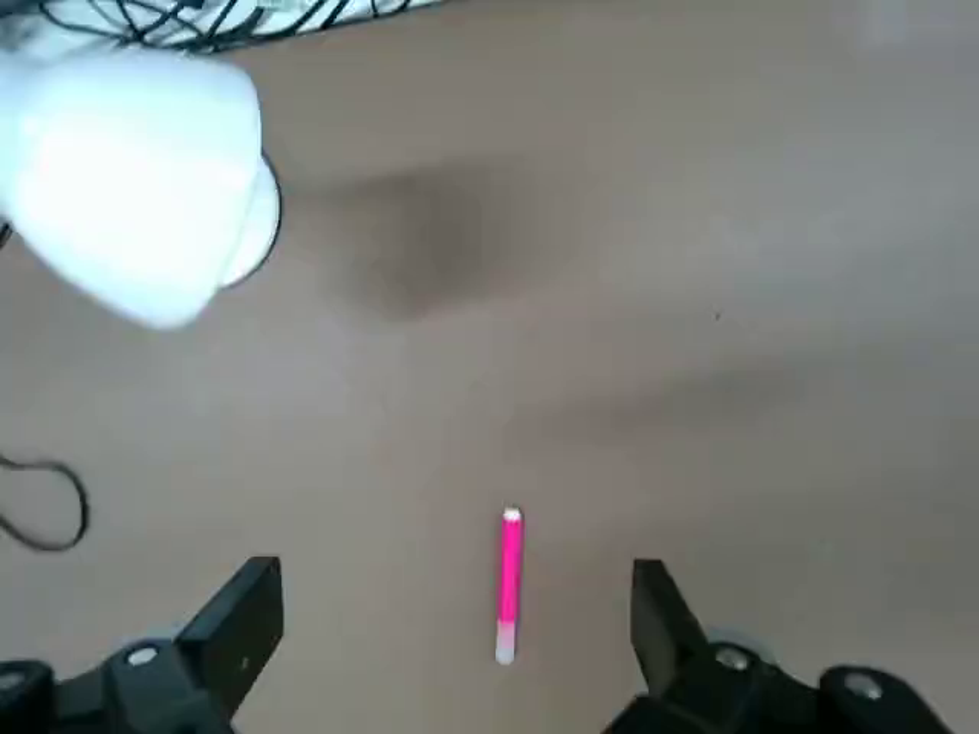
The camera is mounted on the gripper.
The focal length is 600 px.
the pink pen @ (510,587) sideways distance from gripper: Right: 18 millimeters.
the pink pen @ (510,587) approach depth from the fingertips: 325 millimeters.
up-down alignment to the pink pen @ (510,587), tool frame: Down: 171 millimeters.
